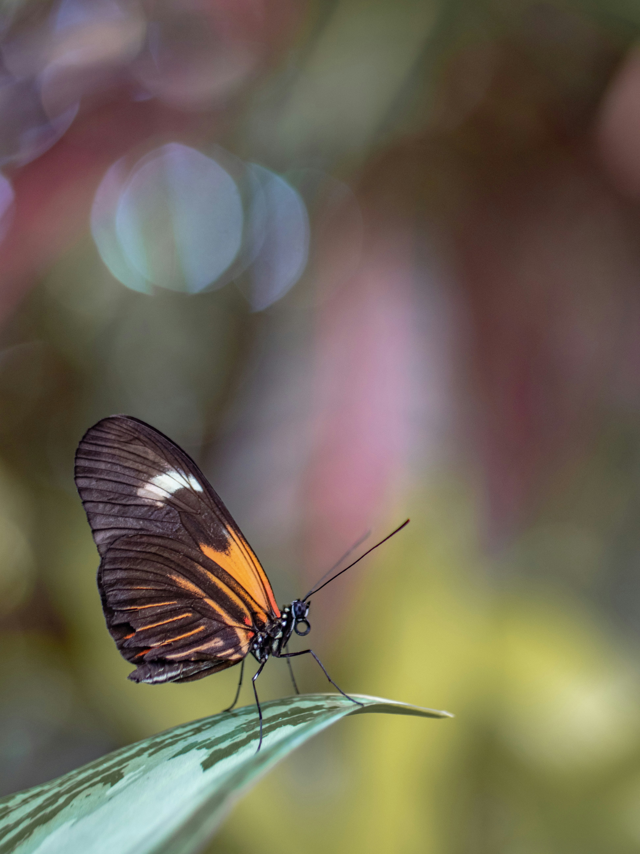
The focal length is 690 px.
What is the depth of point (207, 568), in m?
0.094
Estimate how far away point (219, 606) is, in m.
0.095
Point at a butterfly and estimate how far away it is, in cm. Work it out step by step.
Position in the image: (177, 564)
Endpoints: (90, 428), (259, 746)
Size in pixels = sqrt((259 - 90)^2 + (746 - 428)^2) = 360 px
Physical size: about 4.9 cm
Depth = focal length * physical size / size in pixels = 690 * 4.9 / 360 = 9.4 cm
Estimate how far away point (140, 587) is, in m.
0.094
